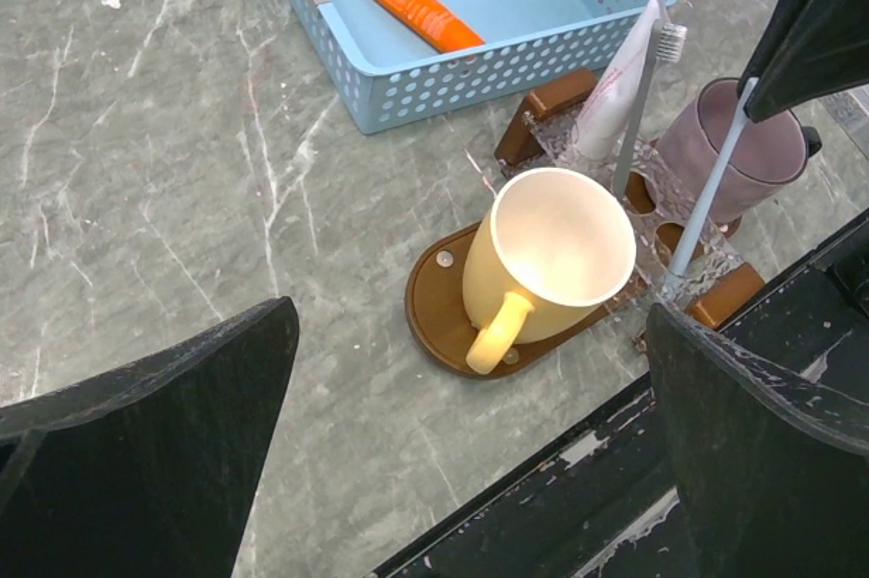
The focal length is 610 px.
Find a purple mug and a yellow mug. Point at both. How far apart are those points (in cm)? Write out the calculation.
Purple mug: pixel (776, 144), depth: about 44.9 cm
Yellow mug: pixel (552, 253), depth: about 38.4 cm
Gap in the image plane: about 19.0 cm
Depth gap = 44.9 - 38.4 = 6.5 cm
Total distance = sqrt(gap in the image plane^2 + depth gap^2) = sqrt(19.0^2 + 6.5^2) = 20.1 cm
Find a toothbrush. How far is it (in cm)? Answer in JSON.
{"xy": [665, 48], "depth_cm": 30.5}
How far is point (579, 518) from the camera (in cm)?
38.2
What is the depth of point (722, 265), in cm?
39.7
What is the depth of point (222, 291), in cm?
38.0
